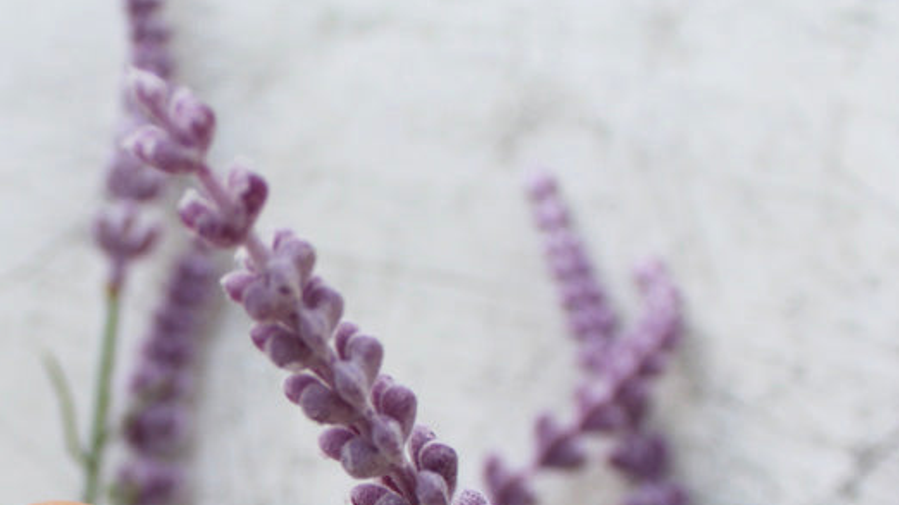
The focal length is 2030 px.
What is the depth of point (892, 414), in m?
0.338
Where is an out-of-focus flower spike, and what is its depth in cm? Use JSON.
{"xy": [164, 395], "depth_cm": 34.1}
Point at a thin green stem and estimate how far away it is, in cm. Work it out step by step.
Position in the image: (102, 397)
Endpoints: (88, 504), (116, 285)
Span in the image = √((116 − 88)² + (504 − 285)²) = 221 px
Actual span ≈ 3.4 cm
Distance = focal length × actual span ÷ span in the image = 2030 × 3.4 ÷ 221 = 31.2 cm
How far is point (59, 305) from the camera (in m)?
0.351
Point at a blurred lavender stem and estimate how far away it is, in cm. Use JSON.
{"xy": [123, 187], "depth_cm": 33.3}
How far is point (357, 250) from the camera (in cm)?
34.8
